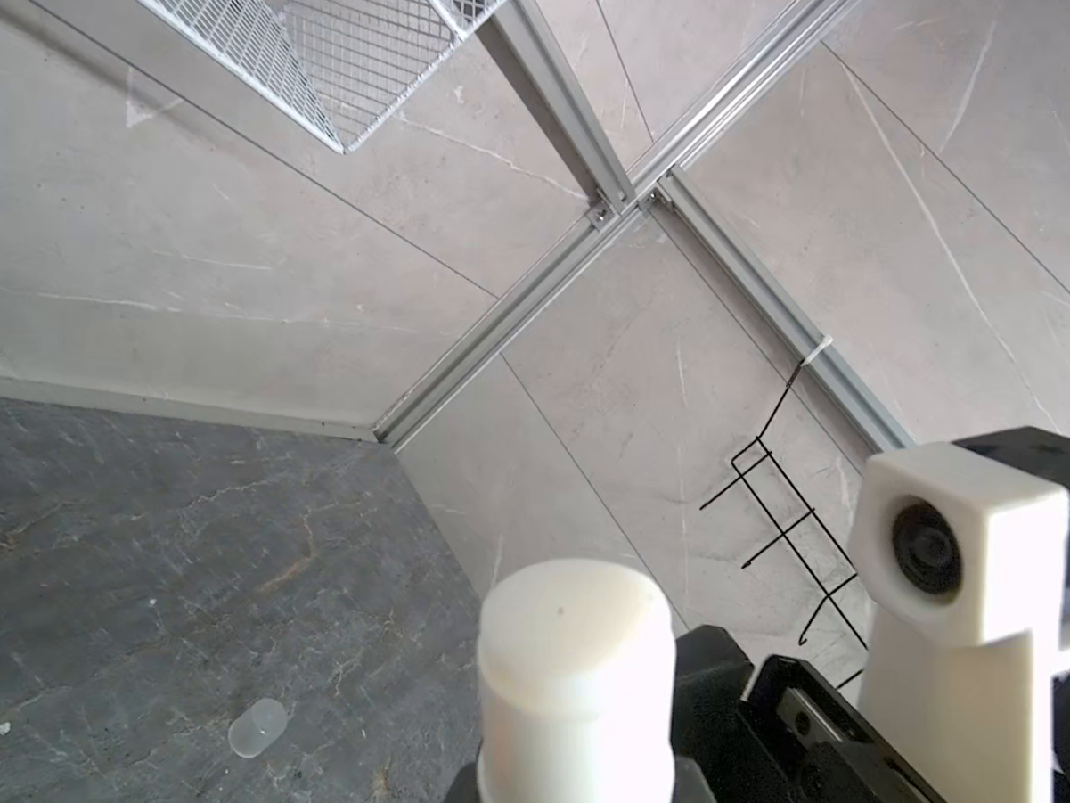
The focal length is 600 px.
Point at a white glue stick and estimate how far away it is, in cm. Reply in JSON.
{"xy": [573, 698], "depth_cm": 6.0}
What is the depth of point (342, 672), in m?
0.489
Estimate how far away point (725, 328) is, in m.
0.700
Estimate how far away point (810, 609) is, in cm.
65.8
